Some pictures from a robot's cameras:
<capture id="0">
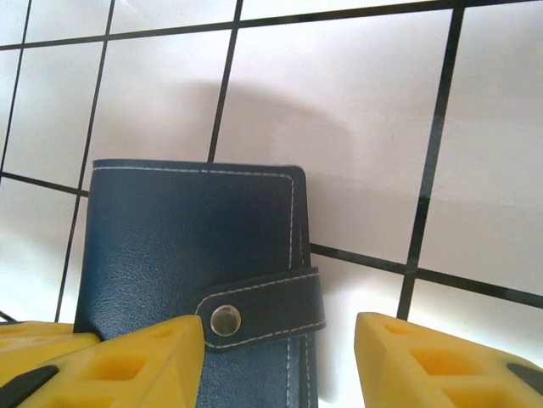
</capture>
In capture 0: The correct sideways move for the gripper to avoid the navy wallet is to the right.
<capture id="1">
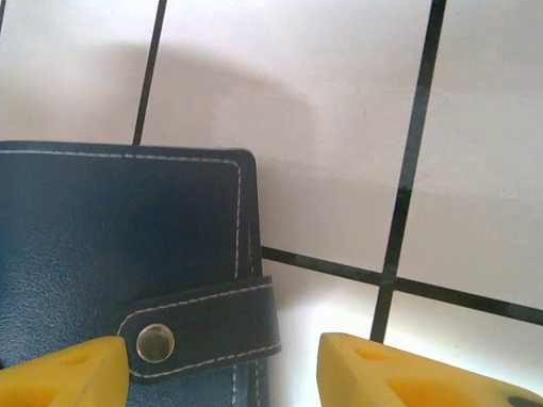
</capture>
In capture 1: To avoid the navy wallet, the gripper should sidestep right.
